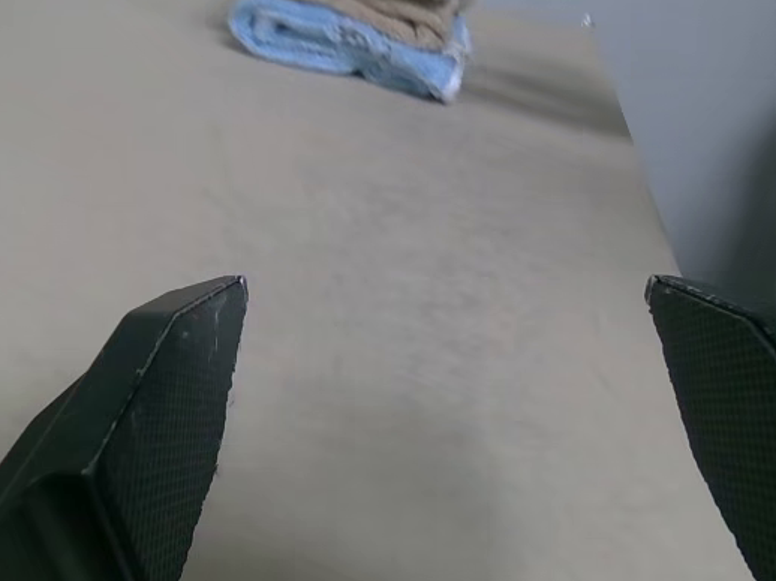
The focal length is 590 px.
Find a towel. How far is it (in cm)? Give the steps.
Position in the image: (309, 36)
Opposite edges: (232, 7), (462, 62)
Size in the image = √((462 - 232)² + (62 - 7)²) = 236 px
Real size ≈ 15.4 cm
Depth = focal length × real size / size in the image = 590 × 15.4 / 236 = 38.5 cm
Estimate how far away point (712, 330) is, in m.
0.082
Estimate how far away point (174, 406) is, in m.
0.072
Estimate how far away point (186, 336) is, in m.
0.077
